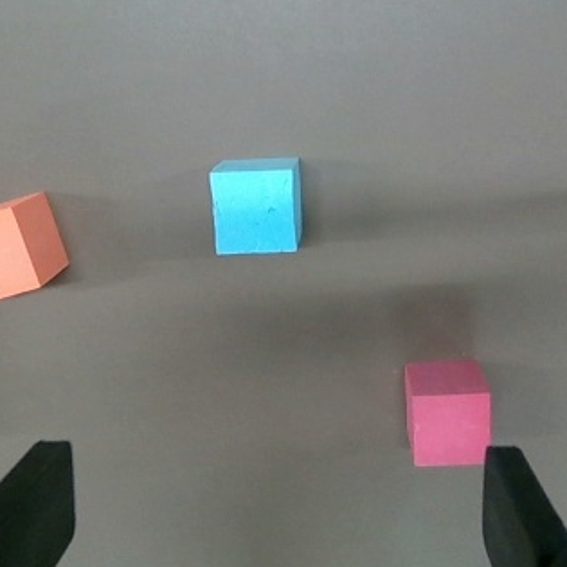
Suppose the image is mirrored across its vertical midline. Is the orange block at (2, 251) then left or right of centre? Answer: right
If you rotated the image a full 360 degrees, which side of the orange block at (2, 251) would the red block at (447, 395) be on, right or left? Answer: right
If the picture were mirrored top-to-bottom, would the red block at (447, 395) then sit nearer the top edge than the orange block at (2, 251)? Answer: yes
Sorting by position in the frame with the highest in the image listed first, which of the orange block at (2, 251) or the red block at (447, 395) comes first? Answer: the orange block
